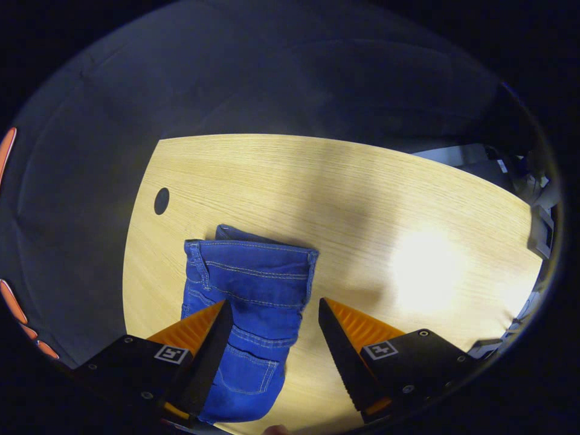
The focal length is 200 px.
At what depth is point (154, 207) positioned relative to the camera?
11.39 inches

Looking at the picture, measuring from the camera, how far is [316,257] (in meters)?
0.165

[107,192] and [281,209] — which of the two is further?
[107,192]

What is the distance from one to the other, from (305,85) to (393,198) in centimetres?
48.0

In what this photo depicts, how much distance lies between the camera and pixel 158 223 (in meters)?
0.275

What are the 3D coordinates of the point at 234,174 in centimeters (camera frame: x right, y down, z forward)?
(-6.8, -6.2, 22.8)

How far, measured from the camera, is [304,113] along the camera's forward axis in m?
0.499

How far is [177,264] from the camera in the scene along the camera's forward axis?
23.8 cm

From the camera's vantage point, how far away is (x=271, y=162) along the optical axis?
211 millimetres

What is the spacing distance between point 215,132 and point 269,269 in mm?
425

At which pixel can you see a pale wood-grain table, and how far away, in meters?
(364,199), 0.167 meters

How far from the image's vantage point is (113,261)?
0.285 meters

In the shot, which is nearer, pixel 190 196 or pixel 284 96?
pixel 190 196

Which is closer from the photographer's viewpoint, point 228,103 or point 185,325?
point 185,325

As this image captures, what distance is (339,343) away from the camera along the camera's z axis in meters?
0.088

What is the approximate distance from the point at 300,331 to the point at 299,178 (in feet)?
0.575

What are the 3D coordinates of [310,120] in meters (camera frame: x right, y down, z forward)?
(0.070, -0.339, 0.528)

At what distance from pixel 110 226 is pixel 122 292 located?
20.6 cm
